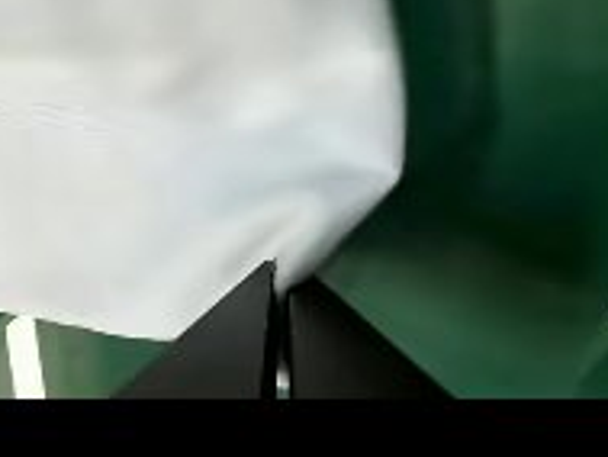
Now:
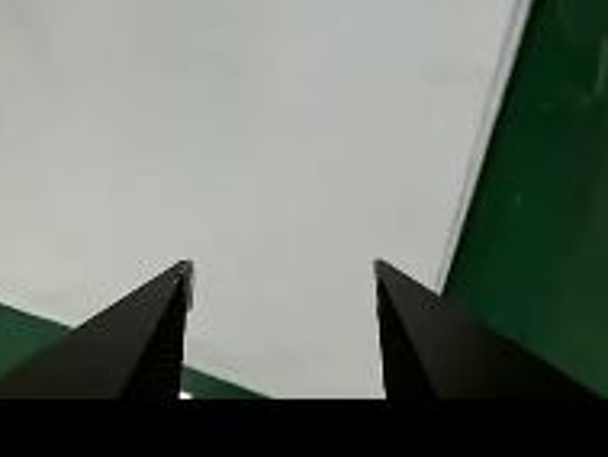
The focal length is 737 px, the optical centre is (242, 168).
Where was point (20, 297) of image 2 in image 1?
out of view
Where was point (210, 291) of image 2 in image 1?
out of view
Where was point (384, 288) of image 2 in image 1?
on the gripper
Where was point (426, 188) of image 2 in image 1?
out of view
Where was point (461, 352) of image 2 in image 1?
on the gripper
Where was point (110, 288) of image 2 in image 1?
out of view
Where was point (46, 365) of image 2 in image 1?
on the gripper
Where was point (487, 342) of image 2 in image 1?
on the gripper
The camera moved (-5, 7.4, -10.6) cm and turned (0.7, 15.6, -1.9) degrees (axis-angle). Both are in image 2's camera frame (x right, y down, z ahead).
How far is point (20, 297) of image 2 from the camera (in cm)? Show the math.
Same point in image 1: out of view, so can't triangulate
Depth ≈ 38.3 cm
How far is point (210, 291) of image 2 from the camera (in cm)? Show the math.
Same point in image 1: out of view, so can't triangulate
Depth ≈ 34.8 cm
